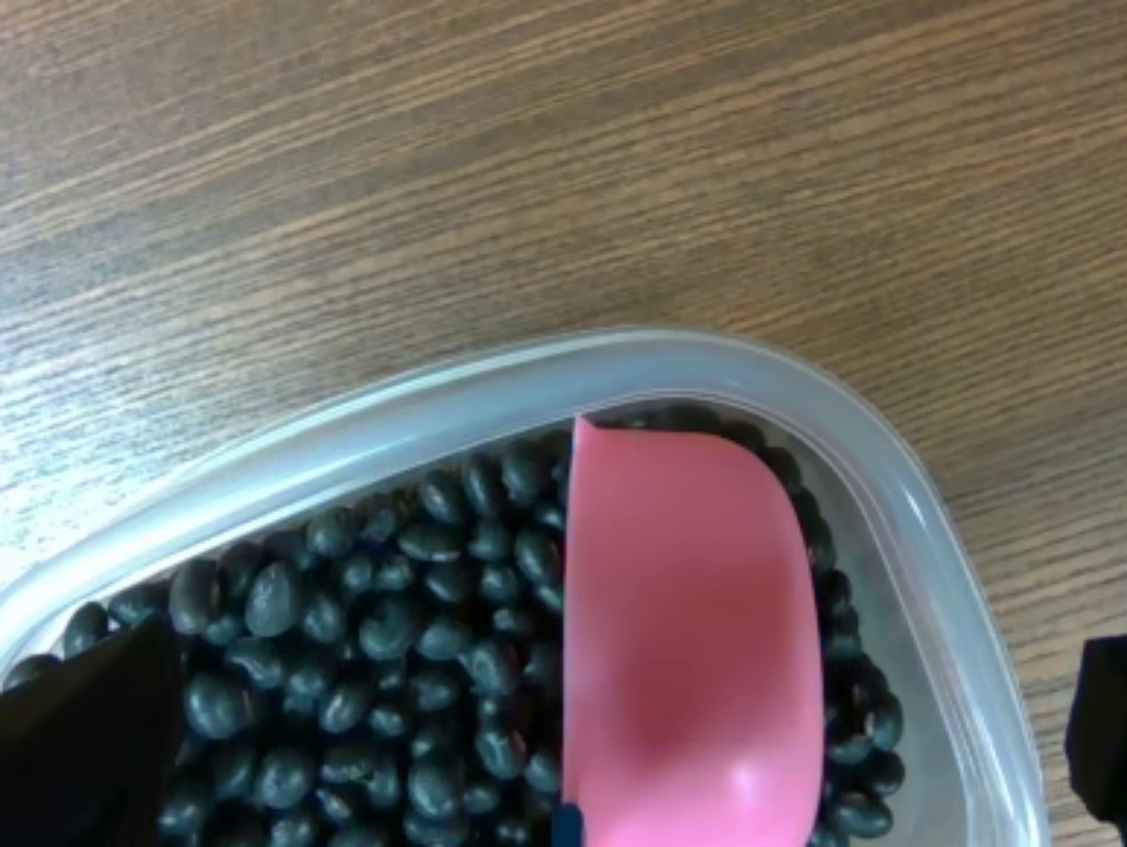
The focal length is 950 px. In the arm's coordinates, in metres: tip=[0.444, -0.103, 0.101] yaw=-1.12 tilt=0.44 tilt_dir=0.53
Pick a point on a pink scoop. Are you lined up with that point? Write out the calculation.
Pink scoop: at (693, 740)
Going straight down, the gripper lands at: (651, 585)
Gap right in the picture ≈ 0.006 m
Gap up in the picture ≈ -0.021 m
Picture right, in the arm's axes = (cos(yaw), sin(yaw)) = (cos(-1.12), sin(-1.12)) = (0.436, -0.900)
Picture up, in the arm's axes = (-sin(yaw), cos(yaw)) = (0.900, 0.436)
Move = gap right * picture right + gap up * picture up = 0.006 * (0.436, -0.900) + (-0.021) * (0.900, 0.436) = (-0.016, -0.015) m
New position = tip + move = (0.444, -0.103) + (-0.016, -0.015) = (0.428, -0.118) m
Distance to move = sqrt((-0.016)^2 + (-0.015)^2) = 0.022 m
Lined up (within 0.02 m)? 0.022 >= 0.02, so no
